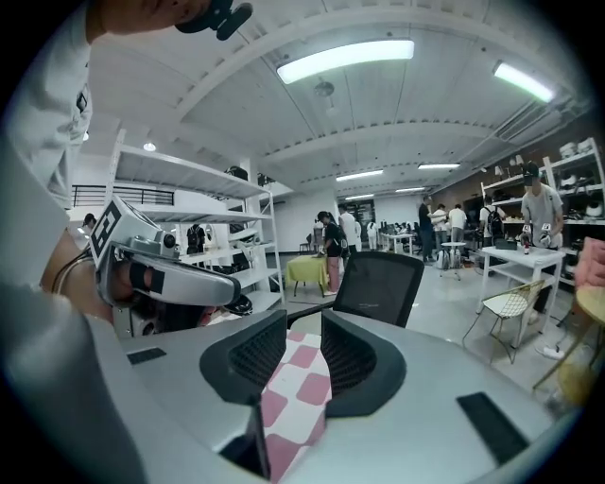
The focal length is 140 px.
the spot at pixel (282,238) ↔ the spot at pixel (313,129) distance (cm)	374
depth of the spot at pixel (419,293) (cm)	194
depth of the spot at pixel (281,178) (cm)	373
